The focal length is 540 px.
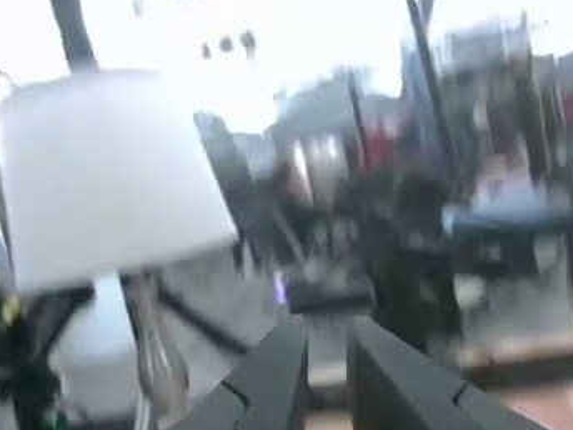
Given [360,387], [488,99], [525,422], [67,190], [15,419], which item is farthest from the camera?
[488,99]

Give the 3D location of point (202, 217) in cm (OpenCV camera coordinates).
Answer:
(-9.0, 0.3, 57.4)

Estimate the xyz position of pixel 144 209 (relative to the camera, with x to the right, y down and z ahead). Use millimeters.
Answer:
(-143, -5, 538)

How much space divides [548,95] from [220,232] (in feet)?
12.849

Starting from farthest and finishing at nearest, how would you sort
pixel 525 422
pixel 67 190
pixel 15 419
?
1. pixel 15 419
2. pixel 67 190
3. pixel 525 422

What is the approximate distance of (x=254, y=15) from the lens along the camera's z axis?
3.835 meters

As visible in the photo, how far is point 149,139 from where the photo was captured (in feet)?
1.855

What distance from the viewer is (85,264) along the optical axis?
51.3 cm

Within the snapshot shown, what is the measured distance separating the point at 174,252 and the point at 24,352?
1.485 ft

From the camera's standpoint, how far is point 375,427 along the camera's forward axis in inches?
3.32

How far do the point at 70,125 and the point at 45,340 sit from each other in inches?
16.55

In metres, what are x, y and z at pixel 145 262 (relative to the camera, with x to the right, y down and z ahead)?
(-0.137, 0.046, 0.518)

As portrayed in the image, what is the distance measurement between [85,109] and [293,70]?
343.6cm

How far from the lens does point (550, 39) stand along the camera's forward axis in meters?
3.838

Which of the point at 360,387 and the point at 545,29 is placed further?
the point at 545,29

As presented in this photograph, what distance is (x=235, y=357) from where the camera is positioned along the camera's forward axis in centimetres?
75.7

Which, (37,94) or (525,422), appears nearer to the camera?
(525,422)

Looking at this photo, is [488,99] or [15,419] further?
[488,99]

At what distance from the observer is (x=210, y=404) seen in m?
0.066

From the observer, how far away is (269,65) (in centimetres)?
386.5

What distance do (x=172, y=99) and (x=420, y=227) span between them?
30.5cm

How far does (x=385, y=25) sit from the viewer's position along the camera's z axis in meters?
3.793

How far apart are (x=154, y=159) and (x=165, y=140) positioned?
28mm
